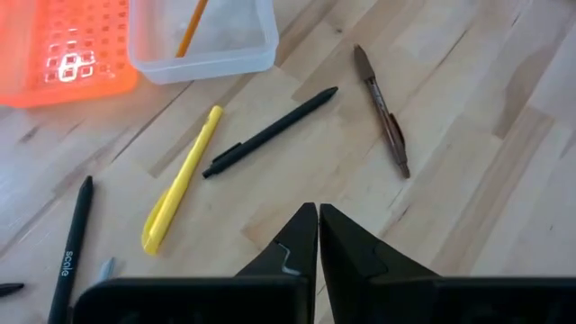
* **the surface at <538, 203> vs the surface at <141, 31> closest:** The surface at <538, 203>.
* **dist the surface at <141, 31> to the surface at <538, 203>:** 39 cm.
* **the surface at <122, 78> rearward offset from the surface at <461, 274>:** 5 cm.
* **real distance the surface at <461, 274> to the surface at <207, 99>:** 26 cm.
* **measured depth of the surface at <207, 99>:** 28 cm.
